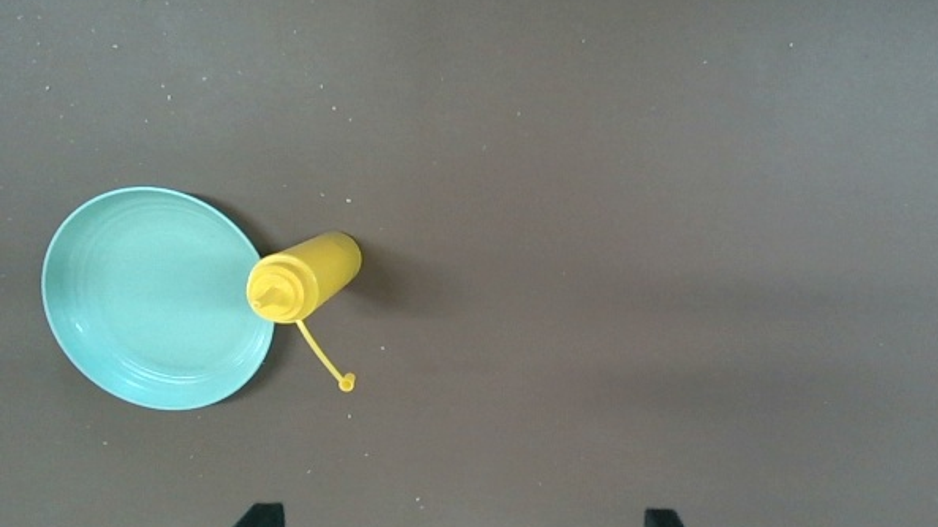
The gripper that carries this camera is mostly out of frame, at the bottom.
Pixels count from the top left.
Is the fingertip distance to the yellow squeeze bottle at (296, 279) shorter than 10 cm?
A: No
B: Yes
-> A
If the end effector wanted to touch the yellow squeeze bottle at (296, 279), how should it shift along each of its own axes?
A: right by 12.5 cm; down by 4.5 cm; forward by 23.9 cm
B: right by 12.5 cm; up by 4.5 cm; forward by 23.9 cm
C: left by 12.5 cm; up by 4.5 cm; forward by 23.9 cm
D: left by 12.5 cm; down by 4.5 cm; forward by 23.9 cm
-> C
